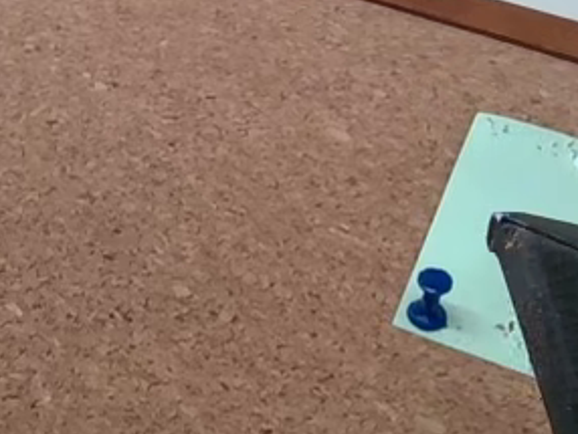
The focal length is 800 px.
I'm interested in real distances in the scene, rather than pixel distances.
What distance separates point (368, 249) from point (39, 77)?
10.4 cm

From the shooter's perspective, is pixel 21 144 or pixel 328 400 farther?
pixel 21 144

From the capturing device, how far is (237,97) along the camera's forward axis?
0.214 m

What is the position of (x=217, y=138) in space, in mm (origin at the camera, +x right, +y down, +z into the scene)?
(-18, -20, 203)

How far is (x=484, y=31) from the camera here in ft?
0.790

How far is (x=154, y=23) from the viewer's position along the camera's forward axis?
9.31 inches

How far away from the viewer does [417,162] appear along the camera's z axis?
20.2 centimetres

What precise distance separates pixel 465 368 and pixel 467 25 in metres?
0.118

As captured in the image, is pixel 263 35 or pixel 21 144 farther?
pixel 263 35

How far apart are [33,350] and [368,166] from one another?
92 millimetres

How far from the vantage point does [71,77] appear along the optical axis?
21.6 centimetres

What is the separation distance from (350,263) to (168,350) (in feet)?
0.147

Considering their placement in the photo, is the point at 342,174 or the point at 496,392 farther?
the point at 342,174

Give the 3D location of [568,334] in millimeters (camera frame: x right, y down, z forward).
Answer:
(30, 13, 94)

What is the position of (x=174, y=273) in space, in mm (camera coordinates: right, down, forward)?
(-25, 12, 172)

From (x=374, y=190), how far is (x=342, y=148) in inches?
0.63

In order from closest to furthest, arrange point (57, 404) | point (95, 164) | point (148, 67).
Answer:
1. point (57, 404)
2. point (95, 164)
3. point (148, 67)

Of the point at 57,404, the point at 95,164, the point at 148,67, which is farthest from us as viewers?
the point at 148,67

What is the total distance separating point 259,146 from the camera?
7.95 inches

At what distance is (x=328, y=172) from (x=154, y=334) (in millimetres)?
62

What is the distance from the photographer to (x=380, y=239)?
0.184m

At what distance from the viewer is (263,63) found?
0.226 m

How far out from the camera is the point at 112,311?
0.164m
